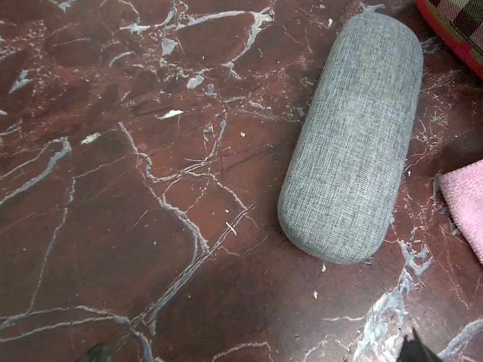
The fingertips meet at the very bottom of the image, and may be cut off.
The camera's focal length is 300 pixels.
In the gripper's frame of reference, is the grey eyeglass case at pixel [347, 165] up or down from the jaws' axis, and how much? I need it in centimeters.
In the gripper's own frame, the vertical correction needed to align with the grey eyeglass case at pixel [347, 165] is 2.3 centimeters up.
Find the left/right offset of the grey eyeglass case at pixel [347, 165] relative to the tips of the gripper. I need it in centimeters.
Around 5.0 centimeters to the right.
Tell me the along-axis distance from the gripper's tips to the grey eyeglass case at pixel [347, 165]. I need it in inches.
The grey eyeglass case at pixel [347, 165] is 3.4 inches ahead.
